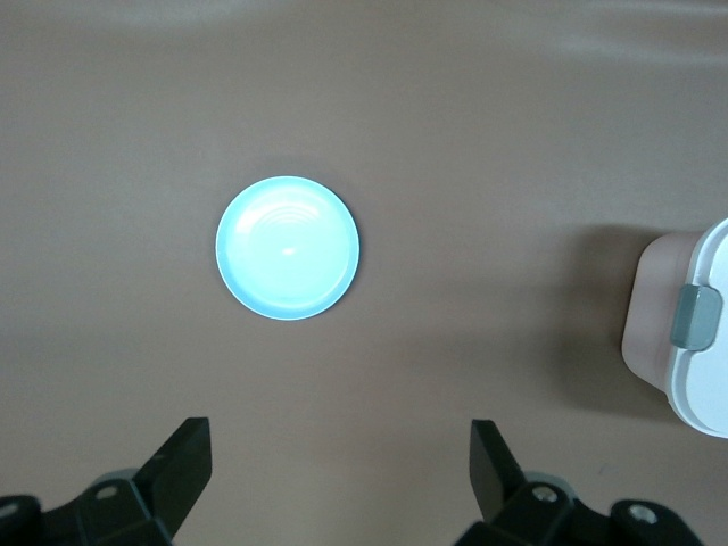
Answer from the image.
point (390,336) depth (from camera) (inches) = 23.6
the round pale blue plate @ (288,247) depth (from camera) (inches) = 22.9
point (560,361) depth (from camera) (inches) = 23.7
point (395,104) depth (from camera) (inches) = 22.5
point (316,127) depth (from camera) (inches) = 22.6
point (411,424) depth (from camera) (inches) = 24.0
